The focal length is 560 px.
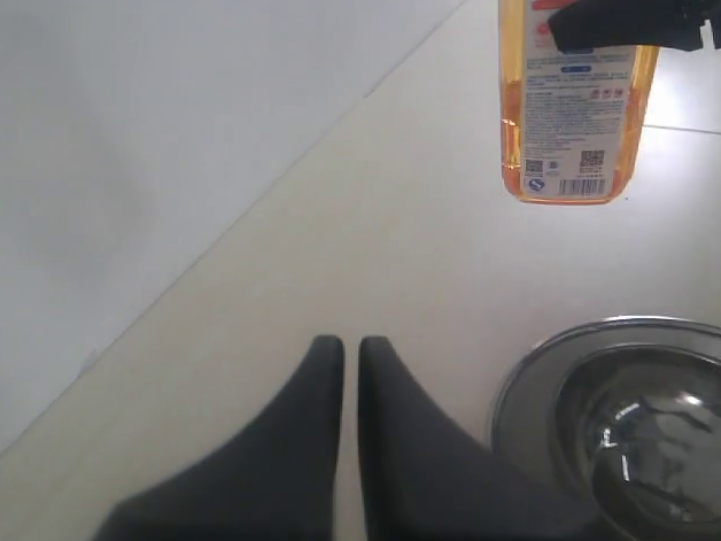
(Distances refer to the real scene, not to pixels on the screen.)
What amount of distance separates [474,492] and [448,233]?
53.0 cm

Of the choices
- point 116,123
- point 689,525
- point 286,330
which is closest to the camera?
point 689,525

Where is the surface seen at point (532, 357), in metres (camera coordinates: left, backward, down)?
(-0.103, -0.345, 0.052)

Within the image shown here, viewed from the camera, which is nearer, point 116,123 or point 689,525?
point 689,525

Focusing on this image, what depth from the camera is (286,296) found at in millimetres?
520

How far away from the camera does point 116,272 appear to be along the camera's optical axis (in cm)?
45.8

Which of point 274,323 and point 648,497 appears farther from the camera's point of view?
point 274,323

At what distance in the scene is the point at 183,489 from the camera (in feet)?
0.20

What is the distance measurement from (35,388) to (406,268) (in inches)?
12.53

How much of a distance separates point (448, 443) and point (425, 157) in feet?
2.19

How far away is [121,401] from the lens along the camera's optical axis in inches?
16.94

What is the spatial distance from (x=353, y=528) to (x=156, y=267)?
0.28 meters

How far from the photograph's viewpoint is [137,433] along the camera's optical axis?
0.41 metres

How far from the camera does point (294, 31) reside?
63.5 centimetres

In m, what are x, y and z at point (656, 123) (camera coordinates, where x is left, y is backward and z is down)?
(-0.390, -0.747, -0.194)

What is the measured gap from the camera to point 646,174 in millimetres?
648

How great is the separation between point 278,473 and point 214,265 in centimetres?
51.3

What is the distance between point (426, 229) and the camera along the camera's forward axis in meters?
0.59

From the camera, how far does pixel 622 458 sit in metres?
0.34

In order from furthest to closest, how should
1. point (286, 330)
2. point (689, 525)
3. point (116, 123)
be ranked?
point (286, 330)
point (116, 123)
point (689, 525)

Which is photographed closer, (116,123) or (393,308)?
(116,123)

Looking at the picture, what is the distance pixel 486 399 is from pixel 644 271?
214 mm

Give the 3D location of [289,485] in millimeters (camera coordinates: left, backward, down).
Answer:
(8, -63, 23)
